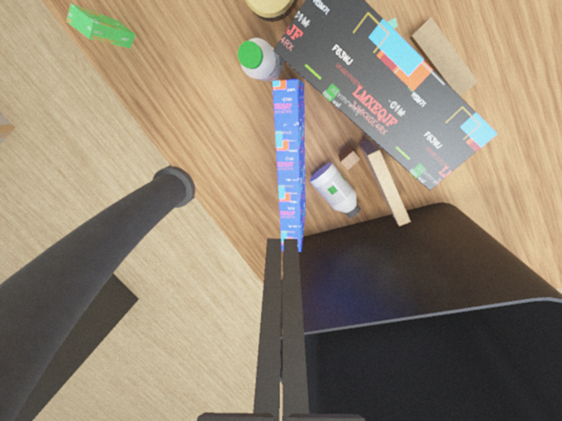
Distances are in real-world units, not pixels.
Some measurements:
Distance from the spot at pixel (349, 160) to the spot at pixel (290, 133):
13.9 cm
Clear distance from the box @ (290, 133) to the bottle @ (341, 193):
1.0 cm
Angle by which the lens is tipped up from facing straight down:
26°
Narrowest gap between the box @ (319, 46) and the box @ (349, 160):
3.2 cm
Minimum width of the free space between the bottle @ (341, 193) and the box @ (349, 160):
1.5 cm
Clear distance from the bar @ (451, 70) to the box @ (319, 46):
3.9 cm
